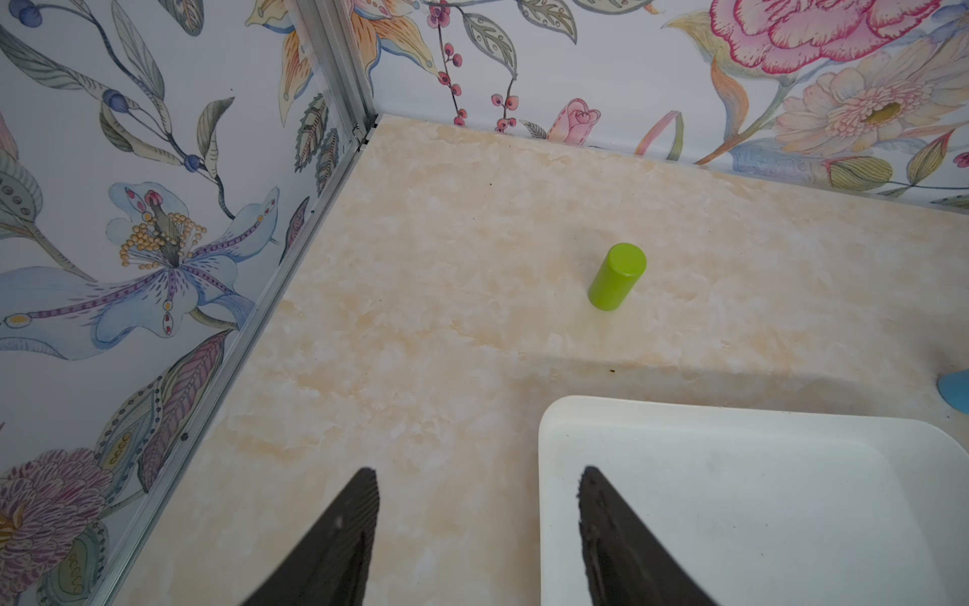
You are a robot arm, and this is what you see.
The small green cylinder is where the white plastic tray at [799, 508] has to end up. Which way does it move, left or right? -> left
Should the small green cylinder go down or up in the frame in order to reach the white plastic tray at [799, 508]? -> down
